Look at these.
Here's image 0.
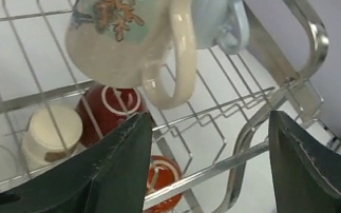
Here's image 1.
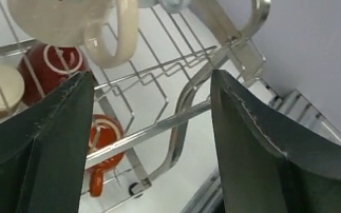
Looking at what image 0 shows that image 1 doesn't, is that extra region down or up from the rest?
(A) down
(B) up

B

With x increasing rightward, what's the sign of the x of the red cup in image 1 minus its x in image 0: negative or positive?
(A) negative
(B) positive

A

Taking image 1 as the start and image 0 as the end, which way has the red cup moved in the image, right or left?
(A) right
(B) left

A

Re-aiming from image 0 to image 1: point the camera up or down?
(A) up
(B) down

B

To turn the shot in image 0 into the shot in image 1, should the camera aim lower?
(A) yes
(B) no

A

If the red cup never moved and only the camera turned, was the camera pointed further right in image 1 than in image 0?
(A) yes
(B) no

A

